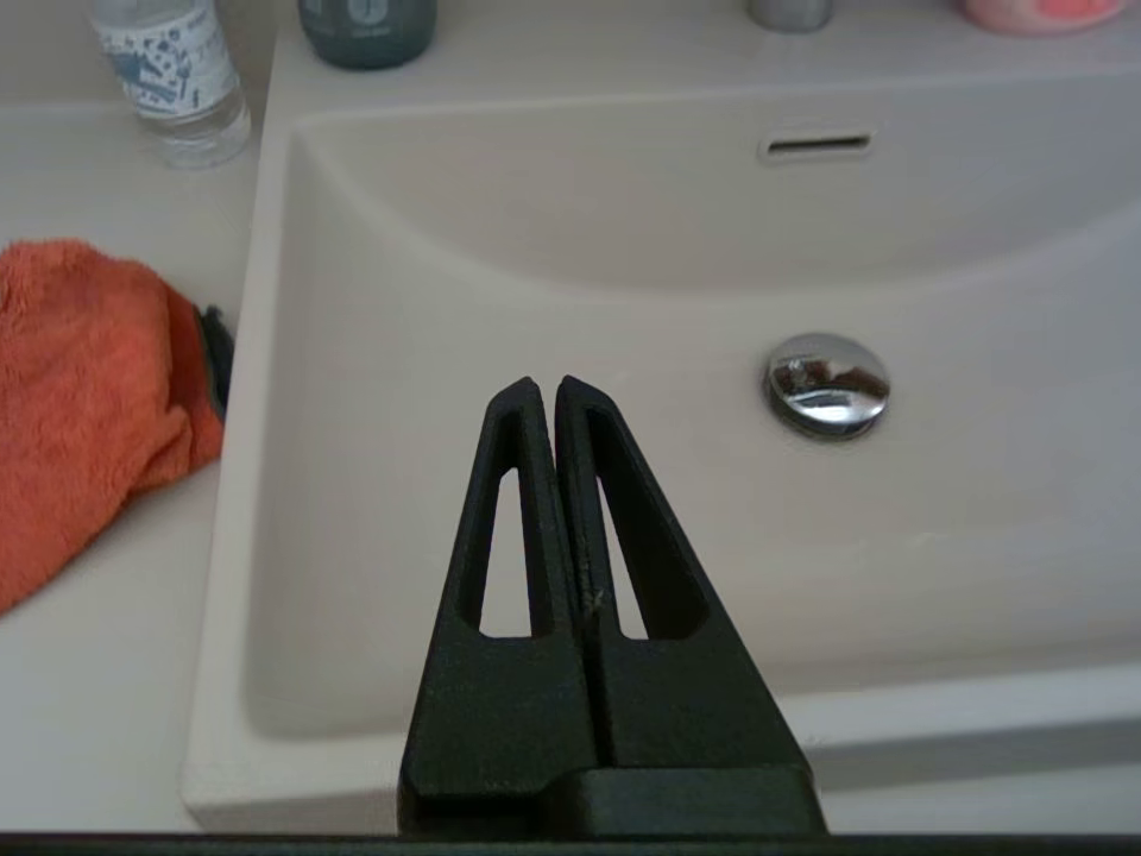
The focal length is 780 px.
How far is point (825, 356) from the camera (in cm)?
45.2
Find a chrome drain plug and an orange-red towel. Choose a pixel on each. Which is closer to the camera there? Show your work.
Chrome drain plug: at (826, 382), depth ≈ 43.9 cm
Orange-red towel: at (57, 416), depth ≈ 31.0 cm
Compare the depths: 31.0 < 43.9
Closer to the camera: orange-red towel
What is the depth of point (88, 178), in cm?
47.7
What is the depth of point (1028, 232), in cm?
47.3
